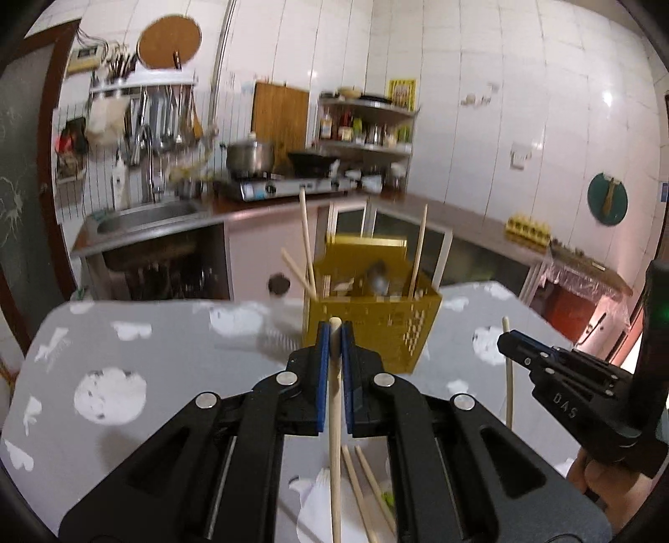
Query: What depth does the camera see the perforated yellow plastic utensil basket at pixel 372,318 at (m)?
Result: Approx. 0.271m
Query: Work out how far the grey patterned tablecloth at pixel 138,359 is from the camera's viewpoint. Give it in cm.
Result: Approx. 26.4cm
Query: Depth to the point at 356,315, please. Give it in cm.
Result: Approx. 26.6cm
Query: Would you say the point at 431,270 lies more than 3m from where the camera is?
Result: No
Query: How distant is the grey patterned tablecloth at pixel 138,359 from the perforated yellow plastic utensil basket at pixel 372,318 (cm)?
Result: Approx. 32.1cm
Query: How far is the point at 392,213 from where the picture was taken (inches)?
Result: Approx. 56.7in
